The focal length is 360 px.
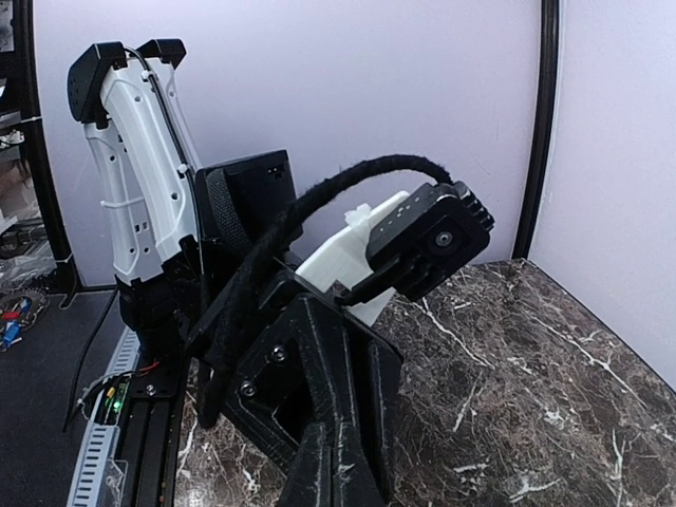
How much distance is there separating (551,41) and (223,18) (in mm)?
653

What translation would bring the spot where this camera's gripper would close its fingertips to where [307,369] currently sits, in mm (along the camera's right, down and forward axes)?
(-7, -12, 27)

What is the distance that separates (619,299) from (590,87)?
408 mm

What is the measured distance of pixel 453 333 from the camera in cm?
53.7

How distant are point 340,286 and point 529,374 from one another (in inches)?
16.47

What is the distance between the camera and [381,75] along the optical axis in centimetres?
58.3

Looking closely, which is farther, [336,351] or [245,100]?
[245,100]

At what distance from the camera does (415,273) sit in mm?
153

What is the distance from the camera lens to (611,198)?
1.717ft

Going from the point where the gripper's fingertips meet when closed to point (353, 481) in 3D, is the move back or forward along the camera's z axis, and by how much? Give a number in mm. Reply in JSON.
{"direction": "back", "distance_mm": 29}

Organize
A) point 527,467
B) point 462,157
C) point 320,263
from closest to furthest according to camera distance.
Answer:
point 320,263, point 527,467, point 462,157

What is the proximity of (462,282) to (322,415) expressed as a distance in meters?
0.623

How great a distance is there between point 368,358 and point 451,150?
0.620 m

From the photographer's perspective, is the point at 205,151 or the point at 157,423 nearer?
the point at 157,423

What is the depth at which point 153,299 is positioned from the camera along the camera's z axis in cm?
41.1

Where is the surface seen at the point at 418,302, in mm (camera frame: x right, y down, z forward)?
(158, 84, 614)

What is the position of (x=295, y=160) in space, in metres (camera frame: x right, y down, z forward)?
(-0.058, -0.167, 0.625)

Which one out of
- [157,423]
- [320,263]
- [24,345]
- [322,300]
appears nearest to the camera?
[322,300]

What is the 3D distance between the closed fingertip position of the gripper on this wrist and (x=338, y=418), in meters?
0.009

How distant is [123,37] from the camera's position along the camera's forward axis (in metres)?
0.461

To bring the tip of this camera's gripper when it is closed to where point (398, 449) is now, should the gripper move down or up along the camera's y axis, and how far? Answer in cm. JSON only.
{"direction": "down", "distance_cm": 16.5}

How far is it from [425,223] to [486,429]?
355mm

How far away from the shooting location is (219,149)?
58.8cm

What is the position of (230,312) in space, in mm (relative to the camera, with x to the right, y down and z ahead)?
(-41, 24, 149)

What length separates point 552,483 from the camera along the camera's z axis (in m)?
0.290

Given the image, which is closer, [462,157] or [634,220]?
[634,220]

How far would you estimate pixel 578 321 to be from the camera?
0.541m
